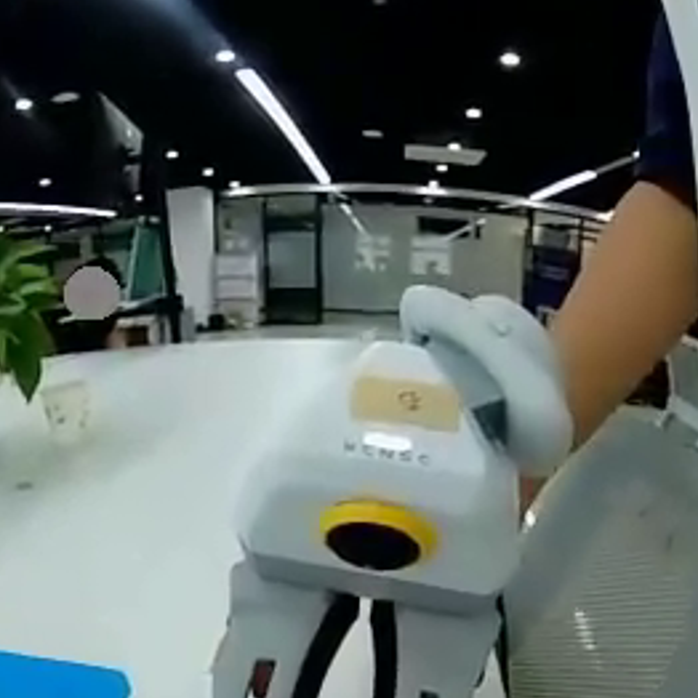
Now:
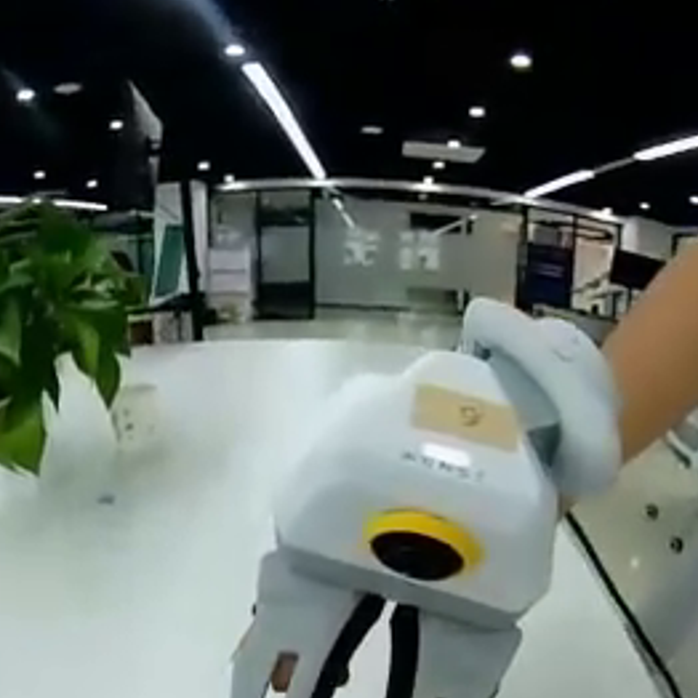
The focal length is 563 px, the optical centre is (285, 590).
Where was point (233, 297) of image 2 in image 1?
[240, 302]
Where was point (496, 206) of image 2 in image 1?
[503, 209]
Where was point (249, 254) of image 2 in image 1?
[256, 260]
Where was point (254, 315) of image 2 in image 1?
[261, 321]
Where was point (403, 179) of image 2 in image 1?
[408, 183]
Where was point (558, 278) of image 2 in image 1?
[562, 281]
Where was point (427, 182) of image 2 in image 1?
[432, 186]
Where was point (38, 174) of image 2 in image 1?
[44, 181]
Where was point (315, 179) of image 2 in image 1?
[320, 184]
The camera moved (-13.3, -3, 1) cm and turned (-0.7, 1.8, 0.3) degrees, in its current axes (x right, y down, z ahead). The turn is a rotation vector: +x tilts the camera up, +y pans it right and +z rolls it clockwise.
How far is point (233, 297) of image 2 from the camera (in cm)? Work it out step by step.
In image 1: (240, 302)
Lens distortion: too large to triangulate
Depth ≈ 577.9 cm
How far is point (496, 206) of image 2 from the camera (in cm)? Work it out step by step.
In image 1: (503, 209)
Lens distortion: too large to triangulate
Depth ≈ 480.1 cm
